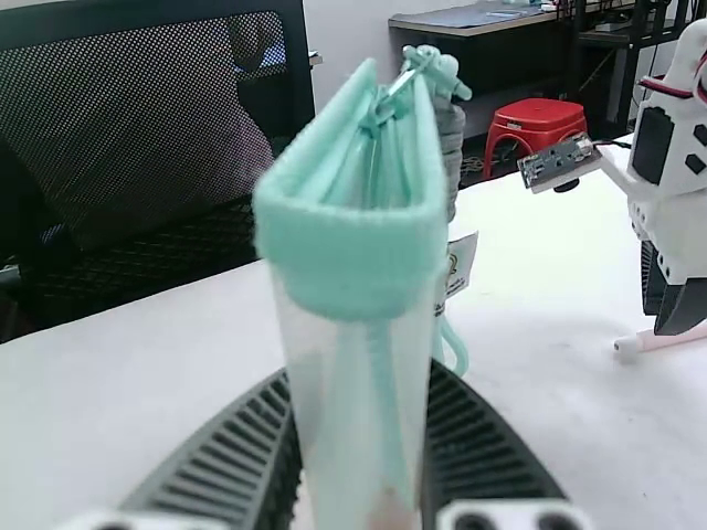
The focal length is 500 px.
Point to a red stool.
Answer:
[541, 116]

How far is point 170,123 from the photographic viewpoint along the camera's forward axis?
0.605 meters

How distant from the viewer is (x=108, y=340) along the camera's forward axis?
1.345ft

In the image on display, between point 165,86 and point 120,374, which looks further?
point 165,86

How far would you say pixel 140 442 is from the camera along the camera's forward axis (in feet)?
1.022

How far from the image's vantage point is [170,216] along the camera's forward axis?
2.227 feet

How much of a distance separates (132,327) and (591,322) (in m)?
0.358

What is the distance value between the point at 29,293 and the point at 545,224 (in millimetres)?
632

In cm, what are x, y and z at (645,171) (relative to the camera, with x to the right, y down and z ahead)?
(16.1, -5.2, 27.5)

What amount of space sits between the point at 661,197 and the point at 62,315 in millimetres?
695

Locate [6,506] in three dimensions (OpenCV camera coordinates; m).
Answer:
(-0.200, 0.139, 0.285)

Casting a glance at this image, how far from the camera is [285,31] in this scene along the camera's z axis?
0.585 m

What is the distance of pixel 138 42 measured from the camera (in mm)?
532

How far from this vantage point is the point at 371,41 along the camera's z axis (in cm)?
209.9

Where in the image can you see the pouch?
(354, 244)

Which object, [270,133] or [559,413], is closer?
[559,413]

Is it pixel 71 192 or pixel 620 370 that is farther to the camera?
pixel 71 192

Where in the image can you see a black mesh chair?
[145,133]

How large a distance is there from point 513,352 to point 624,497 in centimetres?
10.7

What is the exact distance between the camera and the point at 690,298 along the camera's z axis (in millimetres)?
279
